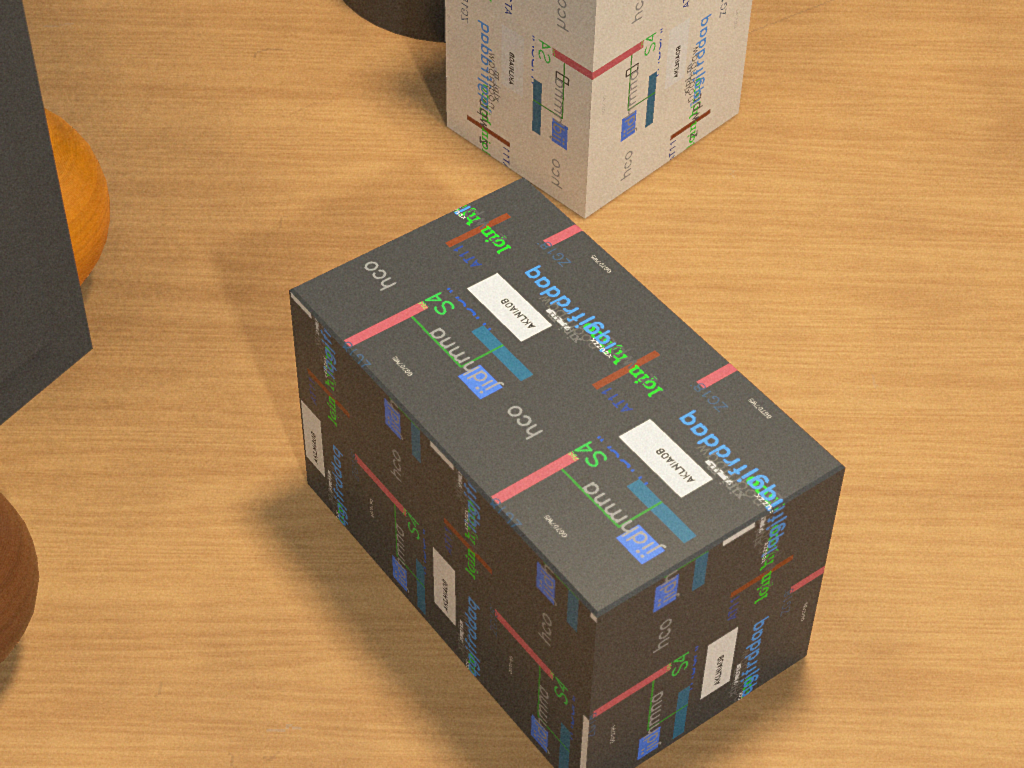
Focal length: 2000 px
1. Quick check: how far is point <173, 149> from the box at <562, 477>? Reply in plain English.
The segment joining point <173, 149> and the box at <562, 477> has a length of 23.7 cm.
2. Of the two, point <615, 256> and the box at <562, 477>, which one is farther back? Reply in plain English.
Comparing the box at <562, 477> and point <615, 256>, the more distant object is point <615, 256>.
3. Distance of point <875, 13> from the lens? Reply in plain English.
Point <875, 13> lies at roughly 67.5 cm from the camera.
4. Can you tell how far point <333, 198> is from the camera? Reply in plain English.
Seen from the camera, point <333, 198> lies at a depth of 60.9 cm.
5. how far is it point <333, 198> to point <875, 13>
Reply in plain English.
The estimated distance from point <875, 13> to point <333, 198> is 20.1 cm.
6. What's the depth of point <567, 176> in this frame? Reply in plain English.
From the viewpoint of this photo, point <567, 176> is 59.8 cm away.
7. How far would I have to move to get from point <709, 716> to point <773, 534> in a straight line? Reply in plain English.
Going straight from point <709, 716> to point <773, 534> covers 6.2 cm.
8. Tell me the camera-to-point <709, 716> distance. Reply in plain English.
The estimated depth of point <709, 716> from the camera is 48.1 cm.
